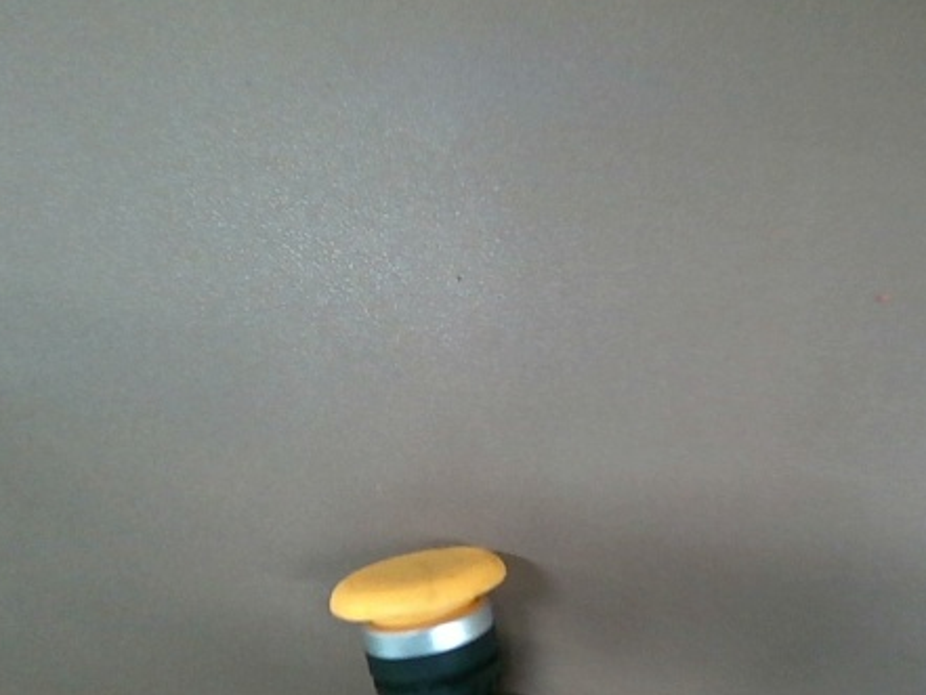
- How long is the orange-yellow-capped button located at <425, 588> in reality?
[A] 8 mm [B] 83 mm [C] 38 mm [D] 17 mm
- C
